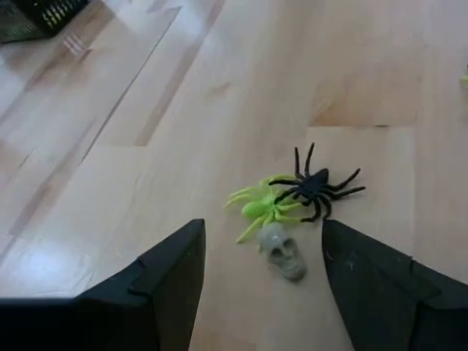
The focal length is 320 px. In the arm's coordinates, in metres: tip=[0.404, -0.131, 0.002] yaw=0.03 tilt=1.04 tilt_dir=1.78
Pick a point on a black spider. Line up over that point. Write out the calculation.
Black spider: pixel (316, 185)
Where the gripper would land: (266, 236)
Offset right in the image ≈ 0.021 m
Offset up in the image ≈ 0.020 m
Image right, in the arm's axes = (cos(yaw), sin(yaw)) = (cos(0.03), sin(0.03)) = (1.000, 0.030)
Image up, in the arm's axes = (-sin(yaw), cos(yaw)) = (-0.030, 1.000)
Move = offset right * image right + offset up * image up = 0.021 * (1.000, 0.030) + 0.020 * (-0.030, 1.000) = (0.020, 0.021) m
Goal = tip + move = (0.404, -0.131) + (0.020, 0.021) = (0.424, -0.110) m
Distance to move = sqrt(0.020^2 + 0.021^2) = 0.029 m
Lined up before the move (within 0.02 m)? 0.029 >= 0.02, so no
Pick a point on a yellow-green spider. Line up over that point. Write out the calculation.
Yellow-green spider: pixel (257, 207)
Where the gripper would land: (266, 236)
Offset right in the image ≈ -0.003 m
Offset up in the image ≈ 0.015 m
Image right, in the arm's axes = (cos(yaw), sin(yaw)) = (cos(0.03), sin(0.03)) = (1.000, 0.030)
Image up, in the arm's axes = (-sin(yaw), cos(yaw)) = (-0.030, 1.000)
Move = offset right * image right + offset up * image up = -0.003 * (1.000, 0.030) + 0.015 * (-0.030, 1.000) = (-0.003, 0.015) m
Goal = tip + move = (0.404, -0.131) + (-0.003, 0.015) = (0.401, -0.116) m
Distance to move = sqrt((-0.003)^2 + 0.015^2) = 0.015 m
Lined up before the move (within 0.02 m)? 0.015 < 0.02, so yes
